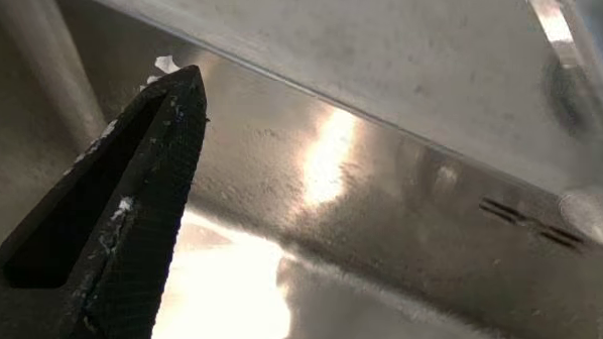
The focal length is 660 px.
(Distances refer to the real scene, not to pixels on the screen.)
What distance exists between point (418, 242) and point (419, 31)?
5.63 inches

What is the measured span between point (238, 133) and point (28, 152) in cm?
11.2

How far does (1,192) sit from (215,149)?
109mm

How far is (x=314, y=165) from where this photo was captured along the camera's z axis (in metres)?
0.350

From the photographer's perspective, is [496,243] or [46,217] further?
[496,243]

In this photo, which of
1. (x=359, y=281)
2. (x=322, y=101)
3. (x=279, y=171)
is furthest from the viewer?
(x=359, y=281)

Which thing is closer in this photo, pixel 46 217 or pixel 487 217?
pixel 46 217

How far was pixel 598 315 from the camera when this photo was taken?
38.2cm

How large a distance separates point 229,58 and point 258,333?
0.237 m

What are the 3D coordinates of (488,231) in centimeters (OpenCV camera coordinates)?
(9.9, 3.3, 33.8)

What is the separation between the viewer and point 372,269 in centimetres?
46.0

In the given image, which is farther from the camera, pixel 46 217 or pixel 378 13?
pixel 378 13

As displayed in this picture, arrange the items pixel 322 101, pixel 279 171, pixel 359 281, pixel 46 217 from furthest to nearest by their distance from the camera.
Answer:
1. pixel 359 281
2. pixel 279 171
3. pixel 322 101
4. pixel 46 217

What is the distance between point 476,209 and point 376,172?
54 millimetres

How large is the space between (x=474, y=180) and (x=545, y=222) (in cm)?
4.5

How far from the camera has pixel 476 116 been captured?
11.14 inches

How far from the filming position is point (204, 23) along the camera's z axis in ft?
0.940

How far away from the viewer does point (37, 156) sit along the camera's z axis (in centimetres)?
38.1

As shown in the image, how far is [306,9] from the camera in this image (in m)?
0.292

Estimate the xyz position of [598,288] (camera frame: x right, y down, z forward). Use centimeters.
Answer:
(16.6, 6.7, 35.1)

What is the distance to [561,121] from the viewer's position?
0.942 ft

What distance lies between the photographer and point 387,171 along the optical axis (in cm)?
32.2

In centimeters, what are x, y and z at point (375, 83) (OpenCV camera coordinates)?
(3.3, -3.8, 28.4)
